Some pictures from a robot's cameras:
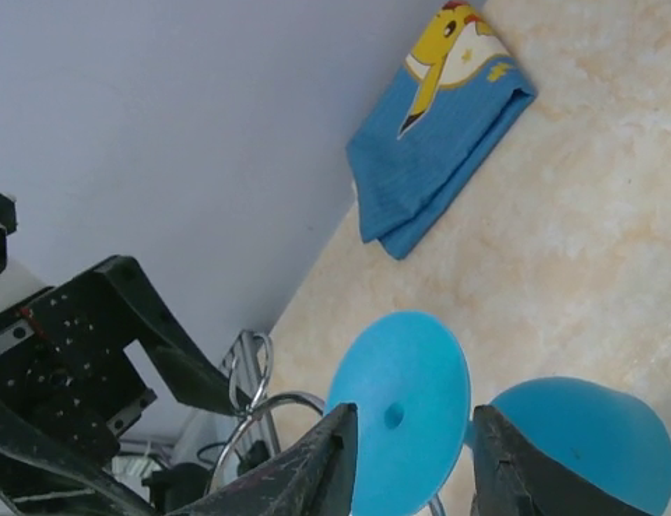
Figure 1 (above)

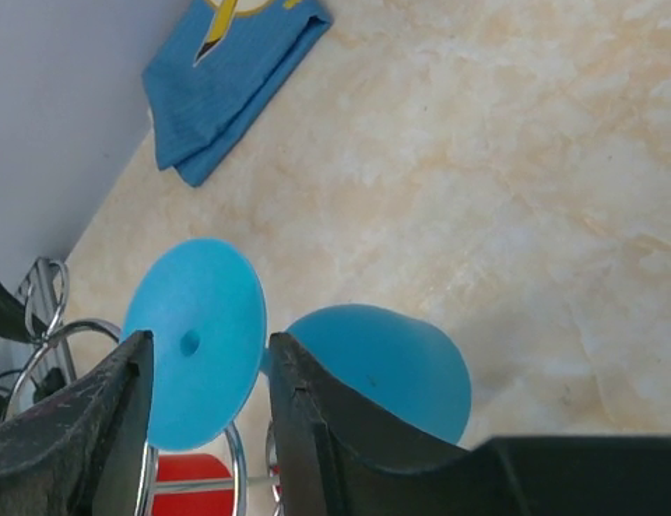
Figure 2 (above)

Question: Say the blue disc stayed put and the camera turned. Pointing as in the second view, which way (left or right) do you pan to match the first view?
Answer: Left.

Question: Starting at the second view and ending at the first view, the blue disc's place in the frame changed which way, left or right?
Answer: Right.

